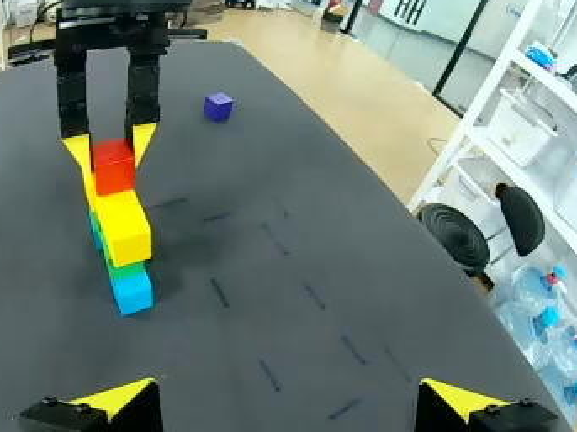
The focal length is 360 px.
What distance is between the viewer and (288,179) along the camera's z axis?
1.502ft

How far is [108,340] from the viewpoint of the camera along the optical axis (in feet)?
0.831

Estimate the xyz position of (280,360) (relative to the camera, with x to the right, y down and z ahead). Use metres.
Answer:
(-0.008, 0.122, 0.285)

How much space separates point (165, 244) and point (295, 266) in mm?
133

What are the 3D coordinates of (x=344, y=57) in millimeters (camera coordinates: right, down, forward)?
(506, -1519, 3129)

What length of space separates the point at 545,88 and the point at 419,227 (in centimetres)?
152.0

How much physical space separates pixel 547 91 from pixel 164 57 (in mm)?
1663

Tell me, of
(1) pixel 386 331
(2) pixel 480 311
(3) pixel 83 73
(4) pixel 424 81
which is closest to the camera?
(3) pixel 83 73

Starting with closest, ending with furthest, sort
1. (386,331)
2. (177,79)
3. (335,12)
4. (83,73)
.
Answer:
(83,73)
(386,331)
(177,79)
(335,12)

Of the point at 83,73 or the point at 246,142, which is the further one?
the point at 246,142

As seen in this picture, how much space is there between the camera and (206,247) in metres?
0.348

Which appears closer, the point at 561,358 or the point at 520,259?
the point at 561,358

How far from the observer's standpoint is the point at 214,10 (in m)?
1.473

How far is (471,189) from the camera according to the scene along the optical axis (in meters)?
1.416

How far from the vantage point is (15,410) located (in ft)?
0.605

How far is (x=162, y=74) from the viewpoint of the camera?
0.581 meters

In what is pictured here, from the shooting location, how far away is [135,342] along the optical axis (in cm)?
26.0

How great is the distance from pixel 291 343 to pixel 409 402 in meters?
0.125

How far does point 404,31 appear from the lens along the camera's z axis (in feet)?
10.387

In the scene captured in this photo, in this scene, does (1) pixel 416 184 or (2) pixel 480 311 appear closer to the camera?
(2) pixel 480 311

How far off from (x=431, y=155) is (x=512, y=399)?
218.6cm

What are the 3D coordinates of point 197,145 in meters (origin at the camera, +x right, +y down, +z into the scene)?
(-0.121, -0.096, 0.460)

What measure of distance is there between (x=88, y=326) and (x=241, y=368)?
5.37 inches
